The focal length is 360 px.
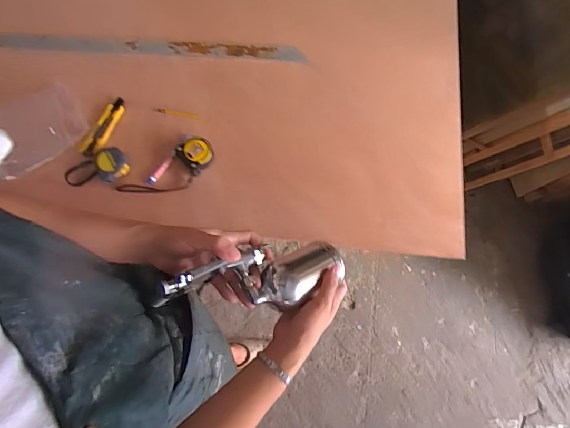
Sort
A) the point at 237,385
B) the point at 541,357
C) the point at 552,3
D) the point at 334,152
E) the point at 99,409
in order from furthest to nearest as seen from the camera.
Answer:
the point at 541,357, the point at 552,3, the point at 334,152, the point at 237,385, the point at 99,409

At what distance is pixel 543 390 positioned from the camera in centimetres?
137.5

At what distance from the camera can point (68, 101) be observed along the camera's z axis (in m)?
0.753

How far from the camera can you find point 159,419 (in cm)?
35.6

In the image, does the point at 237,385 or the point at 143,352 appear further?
the point at 237,385

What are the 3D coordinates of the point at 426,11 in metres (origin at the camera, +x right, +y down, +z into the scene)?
(0.351, -0.500, 0.901)

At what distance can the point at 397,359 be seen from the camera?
4.563 ft

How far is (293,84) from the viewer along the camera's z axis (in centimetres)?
81.4

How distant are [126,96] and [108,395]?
2.196 ft

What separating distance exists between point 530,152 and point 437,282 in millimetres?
603

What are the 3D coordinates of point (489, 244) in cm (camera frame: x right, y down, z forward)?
(84.1, 12.7, 149.7)

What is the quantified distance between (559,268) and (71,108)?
168.9 cm

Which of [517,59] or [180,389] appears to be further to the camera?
[517,59]

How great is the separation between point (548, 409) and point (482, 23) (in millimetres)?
1526

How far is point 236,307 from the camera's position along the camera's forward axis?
1416mm

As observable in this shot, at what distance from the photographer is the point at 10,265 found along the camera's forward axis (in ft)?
0.988

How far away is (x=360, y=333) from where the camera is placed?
142.2 cm

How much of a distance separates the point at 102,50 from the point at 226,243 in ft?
2.196

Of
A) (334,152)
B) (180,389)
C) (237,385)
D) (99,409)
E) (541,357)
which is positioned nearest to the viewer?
(99,409)

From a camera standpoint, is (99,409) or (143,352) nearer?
(99,409)

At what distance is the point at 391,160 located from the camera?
0.778 meters

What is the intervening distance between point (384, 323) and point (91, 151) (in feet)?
3.860

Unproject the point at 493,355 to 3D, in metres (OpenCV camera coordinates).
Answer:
(0.806, 0.547, 1.409)
